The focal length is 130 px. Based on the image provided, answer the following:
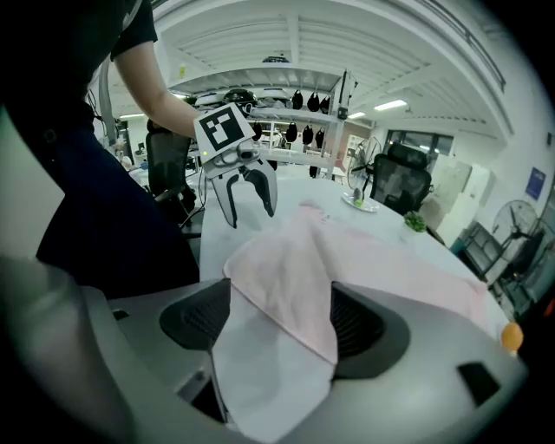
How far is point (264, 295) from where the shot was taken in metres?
0.169

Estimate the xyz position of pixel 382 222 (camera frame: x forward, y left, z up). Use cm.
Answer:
(36.0, -33.8, -0.7)

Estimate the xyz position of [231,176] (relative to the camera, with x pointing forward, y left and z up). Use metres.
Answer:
(0.205, 0.080, 0.073)

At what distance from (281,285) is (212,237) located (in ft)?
0.562

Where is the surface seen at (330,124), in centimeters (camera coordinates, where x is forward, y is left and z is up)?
(116.6, -55.7, 103.3)

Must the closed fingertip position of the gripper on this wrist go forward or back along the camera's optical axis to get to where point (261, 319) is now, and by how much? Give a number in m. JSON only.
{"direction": "forward", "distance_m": 0.035}

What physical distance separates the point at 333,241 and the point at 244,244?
0.615 feet

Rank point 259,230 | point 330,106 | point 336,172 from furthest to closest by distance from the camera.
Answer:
point 336,172
point 330,106
point 259,230

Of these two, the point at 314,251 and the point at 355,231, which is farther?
the point at 355,231

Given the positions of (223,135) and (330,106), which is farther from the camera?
(330,106)

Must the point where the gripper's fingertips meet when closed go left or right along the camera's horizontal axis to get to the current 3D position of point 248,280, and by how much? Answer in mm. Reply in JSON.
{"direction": "left", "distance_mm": 40}

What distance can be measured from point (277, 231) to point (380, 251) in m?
0.243

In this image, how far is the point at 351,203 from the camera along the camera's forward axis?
43.5 cm

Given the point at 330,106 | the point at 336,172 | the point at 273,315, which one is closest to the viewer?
the point at 273,315

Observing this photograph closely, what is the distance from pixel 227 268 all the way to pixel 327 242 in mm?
204

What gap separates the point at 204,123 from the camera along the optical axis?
0.456 feet

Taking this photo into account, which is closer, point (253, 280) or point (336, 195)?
point (253, 280)

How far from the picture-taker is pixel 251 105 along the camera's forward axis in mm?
901

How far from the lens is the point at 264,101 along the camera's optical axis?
894mm

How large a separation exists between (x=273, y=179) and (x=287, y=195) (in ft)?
0.732

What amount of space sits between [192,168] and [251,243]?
3.631m

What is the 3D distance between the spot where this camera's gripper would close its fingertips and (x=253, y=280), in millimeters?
95

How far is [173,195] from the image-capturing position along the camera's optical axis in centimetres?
61.4

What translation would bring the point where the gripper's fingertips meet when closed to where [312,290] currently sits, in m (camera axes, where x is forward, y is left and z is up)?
(0.072, -0.057, -0.053)

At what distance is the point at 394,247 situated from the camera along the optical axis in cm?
26.4

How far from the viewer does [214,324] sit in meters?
0.065

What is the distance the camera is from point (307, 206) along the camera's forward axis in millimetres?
396
